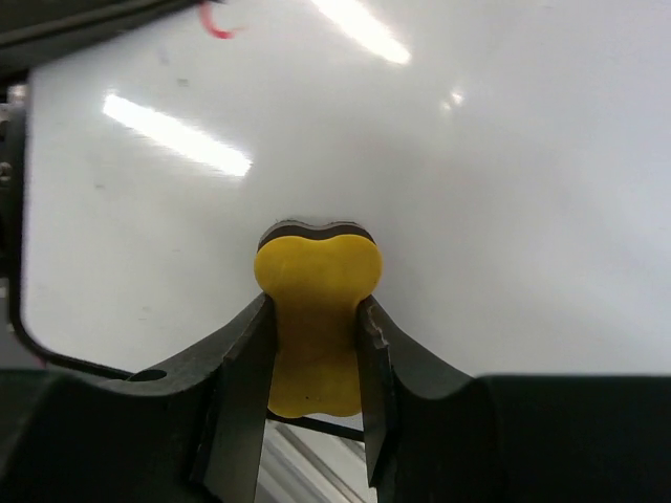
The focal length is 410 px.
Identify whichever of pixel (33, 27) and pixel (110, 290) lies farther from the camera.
Pixel (110, 290).
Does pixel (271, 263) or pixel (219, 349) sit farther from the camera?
Pixel (271, 263).
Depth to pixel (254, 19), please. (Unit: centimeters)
~12.3cm.
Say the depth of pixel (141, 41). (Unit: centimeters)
~12.6cm.
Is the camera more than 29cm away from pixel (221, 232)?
No.
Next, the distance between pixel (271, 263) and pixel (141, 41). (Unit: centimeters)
~8.1cm.
